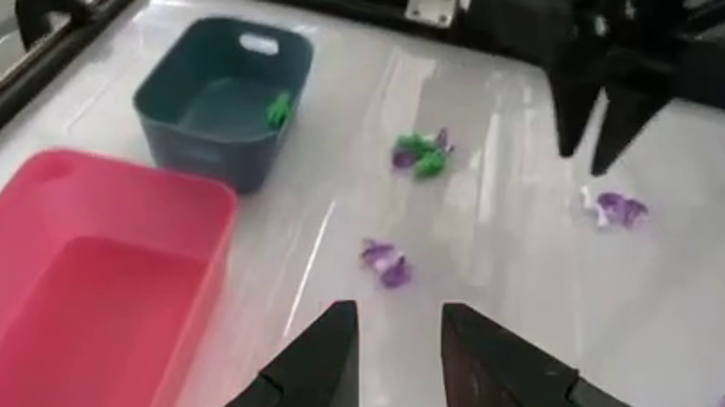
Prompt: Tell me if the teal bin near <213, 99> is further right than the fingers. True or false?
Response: False.

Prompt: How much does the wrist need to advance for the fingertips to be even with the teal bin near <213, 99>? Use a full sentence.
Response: The forward distance from the fingertips along the gripper's pointing direction to the teal bin near <213, 99> is 40.6 centimeters.

